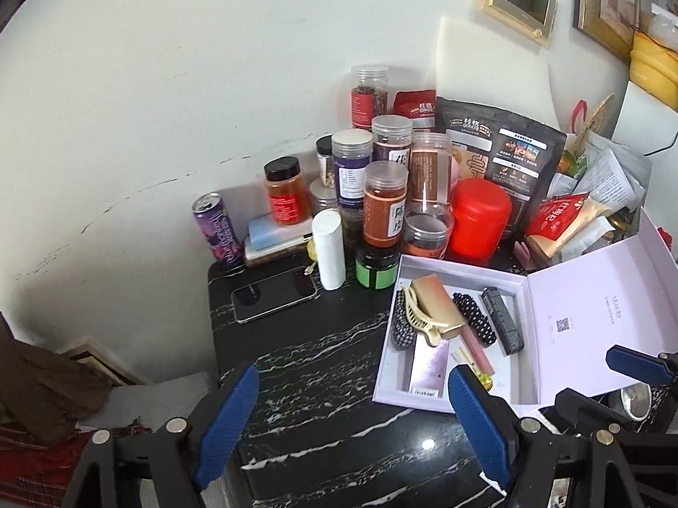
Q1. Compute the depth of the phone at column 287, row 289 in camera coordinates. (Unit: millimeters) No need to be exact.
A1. 483 mm

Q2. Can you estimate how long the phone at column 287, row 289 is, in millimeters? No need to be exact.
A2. 144 mm

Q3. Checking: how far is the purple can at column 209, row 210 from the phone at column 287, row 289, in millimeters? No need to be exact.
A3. 188 mm

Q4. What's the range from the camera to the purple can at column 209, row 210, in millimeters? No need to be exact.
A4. 416 mm

